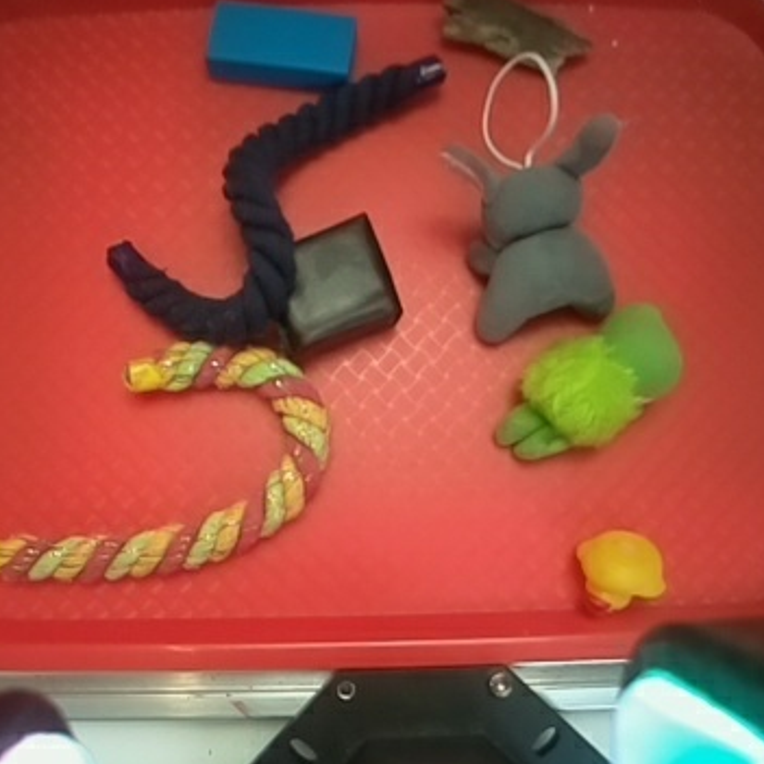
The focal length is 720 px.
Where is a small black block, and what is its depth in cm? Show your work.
Position in the image: (342, 279)
Edge pixels: (316, 235), (350, 338)
Span in the image = √((350 − 316)² + (338 − 235)²) = 108 px
Real span ≈ 4.2 cm
Depth = focal length × real span ÷ span in the image = 720 × 4.2 ÷ 108 = 28.0 cm
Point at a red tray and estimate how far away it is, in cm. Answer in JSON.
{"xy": [358, 641], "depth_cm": 27.3}
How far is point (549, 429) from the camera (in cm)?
27.5
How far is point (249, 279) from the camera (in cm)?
26.8
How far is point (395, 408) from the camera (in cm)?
29.1
